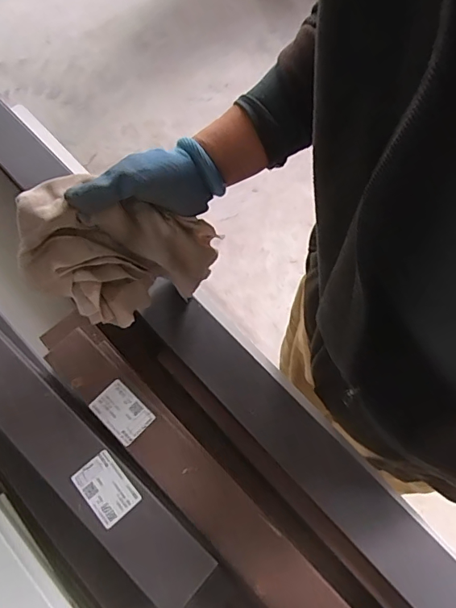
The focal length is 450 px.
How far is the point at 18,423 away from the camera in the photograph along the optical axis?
45.9 cm

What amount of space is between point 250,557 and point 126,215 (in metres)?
0.333

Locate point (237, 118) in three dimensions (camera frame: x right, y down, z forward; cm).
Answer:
(0.8, -16.7, 40.8)

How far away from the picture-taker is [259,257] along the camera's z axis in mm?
1631

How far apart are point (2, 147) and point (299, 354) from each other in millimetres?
679

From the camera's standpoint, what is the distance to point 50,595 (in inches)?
17.82

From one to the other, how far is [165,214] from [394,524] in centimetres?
37.8

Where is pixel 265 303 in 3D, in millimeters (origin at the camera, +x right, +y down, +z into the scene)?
(122, -1, 1471)

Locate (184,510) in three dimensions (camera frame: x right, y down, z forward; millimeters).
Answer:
(-42, 195, 426)

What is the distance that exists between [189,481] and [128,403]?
0.101 metres

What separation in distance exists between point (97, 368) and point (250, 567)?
245mm

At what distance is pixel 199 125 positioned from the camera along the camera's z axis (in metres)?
1.850

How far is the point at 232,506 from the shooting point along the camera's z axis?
43.0 cm

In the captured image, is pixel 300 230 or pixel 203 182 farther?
pixel 300 230

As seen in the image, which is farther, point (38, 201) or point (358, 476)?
point (358, 476)

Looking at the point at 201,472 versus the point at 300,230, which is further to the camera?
the point at 300,230

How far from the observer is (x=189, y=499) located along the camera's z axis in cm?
43.1

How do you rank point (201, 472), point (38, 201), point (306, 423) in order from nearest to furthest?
point (38, 201)
point (201, 472)
point (306, 423)

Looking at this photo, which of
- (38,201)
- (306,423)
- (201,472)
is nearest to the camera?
(38,201)

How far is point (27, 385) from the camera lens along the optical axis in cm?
48.0

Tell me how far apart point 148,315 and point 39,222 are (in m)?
0.170

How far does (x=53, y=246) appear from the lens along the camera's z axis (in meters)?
0.403

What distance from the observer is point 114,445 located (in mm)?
449
